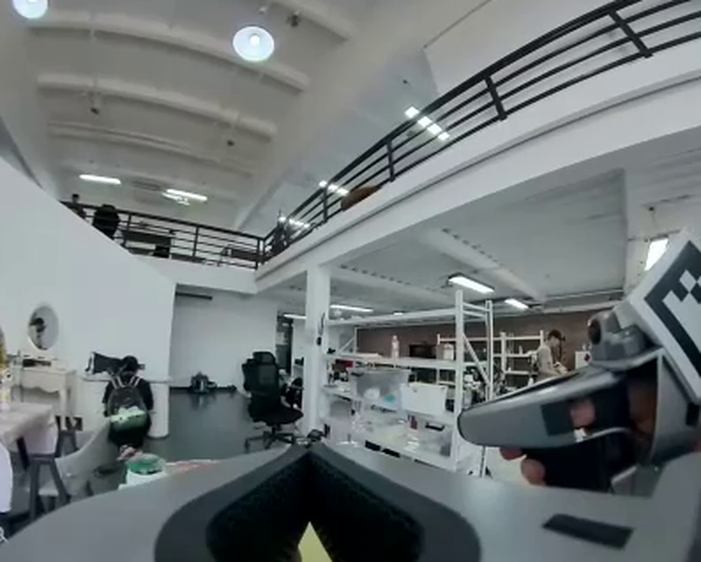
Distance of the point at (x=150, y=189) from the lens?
Its depth is about 6.71m.
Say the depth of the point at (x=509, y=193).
I'd say 1.93m.
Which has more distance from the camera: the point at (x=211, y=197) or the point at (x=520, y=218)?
The point at (x=211, y=197), I'd say.
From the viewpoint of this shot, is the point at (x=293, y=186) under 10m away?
yes
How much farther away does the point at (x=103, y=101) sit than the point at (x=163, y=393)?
1.25m farther.
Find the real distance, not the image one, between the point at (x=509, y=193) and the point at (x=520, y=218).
roughly 1.10m
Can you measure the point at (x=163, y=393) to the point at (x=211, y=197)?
That's roughly 7.14m.
